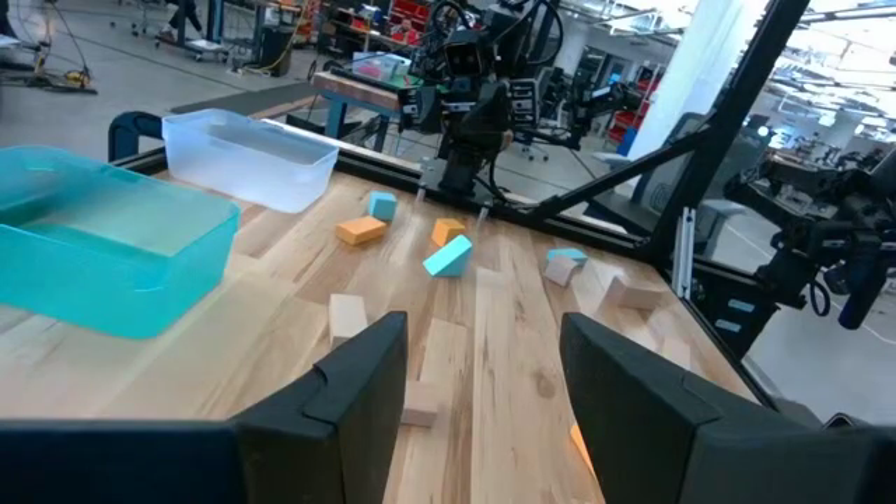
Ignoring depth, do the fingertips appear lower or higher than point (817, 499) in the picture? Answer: higher
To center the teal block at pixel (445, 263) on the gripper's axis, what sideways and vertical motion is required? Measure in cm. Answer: left: 1.7 centimeters, down: 12.8 centimeters
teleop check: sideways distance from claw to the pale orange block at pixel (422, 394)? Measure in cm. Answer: left: 3.2 centimeters
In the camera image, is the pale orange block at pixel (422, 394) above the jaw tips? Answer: no
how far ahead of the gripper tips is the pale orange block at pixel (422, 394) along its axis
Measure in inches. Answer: 7.0 inches
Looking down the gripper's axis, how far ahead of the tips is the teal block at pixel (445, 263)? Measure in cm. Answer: 38.4 centimeters
